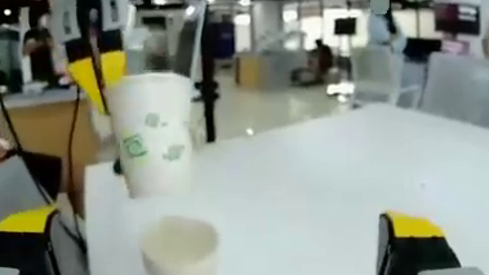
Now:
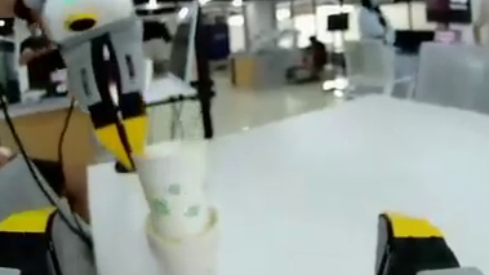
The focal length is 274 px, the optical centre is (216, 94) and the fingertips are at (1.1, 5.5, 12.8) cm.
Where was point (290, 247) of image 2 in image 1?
[290, 261]
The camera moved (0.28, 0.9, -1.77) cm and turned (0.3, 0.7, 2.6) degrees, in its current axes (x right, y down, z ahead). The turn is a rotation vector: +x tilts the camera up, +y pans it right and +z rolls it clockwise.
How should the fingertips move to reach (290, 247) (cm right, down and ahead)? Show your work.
In image 1: (290, 261)
Lens distortion: too large to triangulate
Estimated depth ≈ 32.1 cm
Right of the camera ≈ 10.1 cm
Down from the camera ≈ 20.7 cm
From the fingertips = (right, down, depth) - fingertips = (10.1, 20.7, 32.1) - (1.1, 5.5, 12.8) = (9.0, 15.2, 19.3) cm
Between the fingers? no
